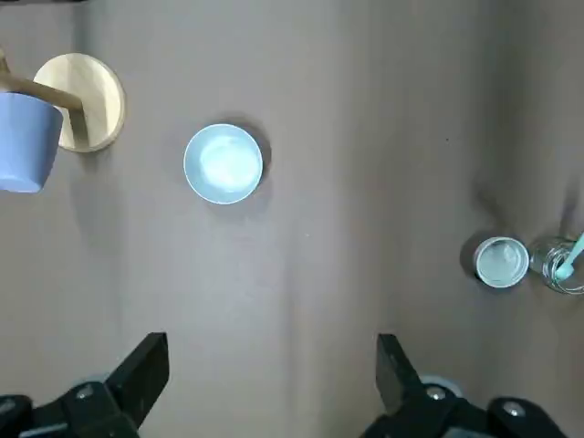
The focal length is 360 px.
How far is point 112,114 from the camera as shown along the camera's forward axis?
560 millimetres

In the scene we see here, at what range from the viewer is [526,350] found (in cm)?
61.2

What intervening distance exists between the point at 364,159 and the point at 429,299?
263 mm

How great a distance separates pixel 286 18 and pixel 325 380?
1.985 feet

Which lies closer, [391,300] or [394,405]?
[394,405]

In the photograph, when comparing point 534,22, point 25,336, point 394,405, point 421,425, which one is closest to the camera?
point 421,425

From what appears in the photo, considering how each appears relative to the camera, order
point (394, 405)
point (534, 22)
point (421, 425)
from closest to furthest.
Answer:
point (421, 425) < point (394, 405) < point (534, 22)

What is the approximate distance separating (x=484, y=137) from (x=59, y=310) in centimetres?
77.8

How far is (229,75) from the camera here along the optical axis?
554 mm

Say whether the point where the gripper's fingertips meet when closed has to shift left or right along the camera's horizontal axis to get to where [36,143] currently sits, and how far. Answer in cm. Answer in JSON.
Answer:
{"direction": "left", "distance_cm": 30.5}

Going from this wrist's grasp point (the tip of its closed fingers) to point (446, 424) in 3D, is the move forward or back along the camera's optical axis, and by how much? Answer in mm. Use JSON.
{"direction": "back", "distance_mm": 72}

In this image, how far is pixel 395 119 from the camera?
0.558 m

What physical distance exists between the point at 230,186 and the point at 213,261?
13.1 centimetres

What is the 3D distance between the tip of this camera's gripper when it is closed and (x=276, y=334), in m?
0.484

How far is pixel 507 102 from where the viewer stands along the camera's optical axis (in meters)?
0.550

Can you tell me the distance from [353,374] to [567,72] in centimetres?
59.7

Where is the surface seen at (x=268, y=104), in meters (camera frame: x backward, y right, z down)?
(-0.559, -0.039, -0.189)

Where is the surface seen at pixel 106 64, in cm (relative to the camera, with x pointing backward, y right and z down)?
(-55.7, -29.7, -25.4)

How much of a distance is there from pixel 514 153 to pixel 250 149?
42.1cm

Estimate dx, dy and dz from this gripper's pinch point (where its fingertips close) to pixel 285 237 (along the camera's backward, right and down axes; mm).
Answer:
(-436, -6, -28)

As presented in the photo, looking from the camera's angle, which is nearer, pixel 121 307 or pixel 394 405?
pixel 394 405

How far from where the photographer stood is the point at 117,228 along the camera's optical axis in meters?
0.597

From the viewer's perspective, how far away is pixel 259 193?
0.582 metres

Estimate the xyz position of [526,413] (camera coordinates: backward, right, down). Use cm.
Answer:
(-8.6, 5.7, 4.7)

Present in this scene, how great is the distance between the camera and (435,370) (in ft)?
2.039

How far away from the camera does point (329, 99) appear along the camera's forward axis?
1.823ft

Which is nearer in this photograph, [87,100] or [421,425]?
[421,425]
